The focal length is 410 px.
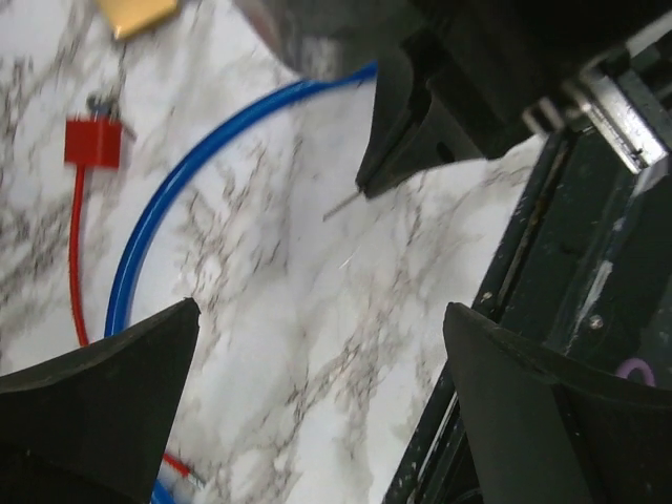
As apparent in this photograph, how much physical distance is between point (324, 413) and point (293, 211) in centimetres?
15.5

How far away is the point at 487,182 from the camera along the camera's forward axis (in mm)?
312

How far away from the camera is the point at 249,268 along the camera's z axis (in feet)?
0.974

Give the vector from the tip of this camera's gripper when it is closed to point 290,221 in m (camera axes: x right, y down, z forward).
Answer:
(-0.029, -0.045, 0.148)

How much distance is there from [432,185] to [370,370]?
0.148 m

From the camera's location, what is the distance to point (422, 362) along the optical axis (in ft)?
1.050

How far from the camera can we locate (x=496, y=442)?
0.097 m

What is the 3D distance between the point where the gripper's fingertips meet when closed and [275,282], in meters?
0.156

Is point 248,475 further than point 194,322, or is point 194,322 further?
point 248,475

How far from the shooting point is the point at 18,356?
11.18 inches

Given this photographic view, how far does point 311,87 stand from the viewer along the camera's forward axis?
283mm

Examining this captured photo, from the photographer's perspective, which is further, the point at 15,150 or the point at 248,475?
the point at 248,475

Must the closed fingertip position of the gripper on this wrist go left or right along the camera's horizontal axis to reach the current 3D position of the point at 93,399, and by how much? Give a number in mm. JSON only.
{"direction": "left", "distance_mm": 43}

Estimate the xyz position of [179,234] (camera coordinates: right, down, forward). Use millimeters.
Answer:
(-112, -16, 289)

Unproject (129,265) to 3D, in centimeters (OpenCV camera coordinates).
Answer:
(-14.2, 0.6, 27.8)

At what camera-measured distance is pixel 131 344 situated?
99mm

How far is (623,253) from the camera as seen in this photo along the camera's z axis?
329mm

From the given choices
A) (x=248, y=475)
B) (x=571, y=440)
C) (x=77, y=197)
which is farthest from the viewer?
(x=248, y=475)

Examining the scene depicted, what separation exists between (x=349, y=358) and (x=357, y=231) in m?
0.096

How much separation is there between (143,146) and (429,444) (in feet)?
1.029

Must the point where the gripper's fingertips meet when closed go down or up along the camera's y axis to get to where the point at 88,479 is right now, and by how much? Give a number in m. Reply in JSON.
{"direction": "down", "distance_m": 0.026}

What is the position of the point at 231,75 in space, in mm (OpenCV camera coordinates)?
(-74, -126, 282)

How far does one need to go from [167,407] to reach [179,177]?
19.6 cm

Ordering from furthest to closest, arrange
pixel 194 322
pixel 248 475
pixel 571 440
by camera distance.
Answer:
1. pixel 248 475
2. pixel 194 322
3. pixel 571 440

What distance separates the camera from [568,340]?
1.085 ft

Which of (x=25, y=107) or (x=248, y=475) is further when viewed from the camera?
(x=248, y=475)

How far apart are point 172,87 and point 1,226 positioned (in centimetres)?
14.8
